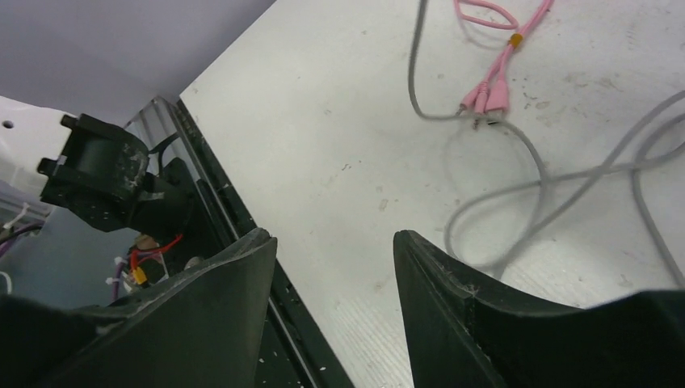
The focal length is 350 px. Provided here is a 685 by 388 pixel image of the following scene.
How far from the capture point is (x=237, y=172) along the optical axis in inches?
16.55

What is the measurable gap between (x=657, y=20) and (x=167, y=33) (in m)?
0.601

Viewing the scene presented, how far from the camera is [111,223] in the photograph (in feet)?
1.095

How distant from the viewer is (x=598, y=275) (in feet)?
0.713

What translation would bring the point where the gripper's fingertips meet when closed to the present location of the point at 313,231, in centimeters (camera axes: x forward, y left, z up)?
(18.2, 2.2, -1.8)

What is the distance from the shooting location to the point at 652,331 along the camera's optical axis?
0.107 ft

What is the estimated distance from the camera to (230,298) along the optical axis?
91mm

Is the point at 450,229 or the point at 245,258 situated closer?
the point at 245,258

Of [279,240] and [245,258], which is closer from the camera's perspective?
[245,258]

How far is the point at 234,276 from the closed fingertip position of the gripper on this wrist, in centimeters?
6.0

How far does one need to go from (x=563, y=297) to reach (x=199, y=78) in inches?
22.36

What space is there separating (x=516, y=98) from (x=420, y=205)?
4.89 inches

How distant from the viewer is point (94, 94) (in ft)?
1.798

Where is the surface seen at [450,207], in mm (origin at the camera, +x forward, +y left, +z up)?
(281, -89, -11)

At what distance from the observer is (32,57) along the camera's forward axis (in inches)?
18.93

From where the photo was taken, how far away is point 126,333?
0.155ft

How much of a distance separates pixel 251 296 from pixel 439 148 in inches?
9.51

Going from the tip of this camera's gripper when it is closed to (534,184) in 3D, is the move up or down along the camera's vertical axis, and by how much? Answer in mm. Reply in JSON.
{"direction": "up", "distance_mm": 25}

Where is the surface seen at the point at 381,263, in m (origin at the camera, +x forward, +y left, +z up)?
(0.286, -0.034, -0.057)

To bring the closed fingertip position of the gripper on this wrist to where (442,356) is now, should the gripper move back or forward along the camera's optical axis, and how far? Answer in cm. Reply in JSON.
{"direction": "back", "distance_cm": 6.5}

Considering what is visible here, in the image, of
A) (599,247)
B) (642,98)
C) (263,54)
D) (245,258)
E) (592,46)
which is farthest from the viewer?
(263,54)

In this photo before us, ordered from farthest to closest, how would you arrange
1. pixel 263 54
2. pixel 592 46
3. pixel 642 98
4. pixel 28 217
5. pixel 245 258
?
pixel 28 217
pixel 263 54
pixel 592 46
pixel 642 98
pixel 245 258

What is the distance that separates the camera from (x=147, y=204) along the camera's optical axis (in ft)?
1.166

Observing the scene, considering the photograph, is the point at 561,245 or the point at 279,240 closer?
the point at 561,245

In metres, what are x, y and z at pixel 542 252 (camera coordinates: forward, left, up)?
(0.237, -0.138, -0.040)

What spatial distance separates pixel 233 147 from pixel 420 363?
15.43 inches
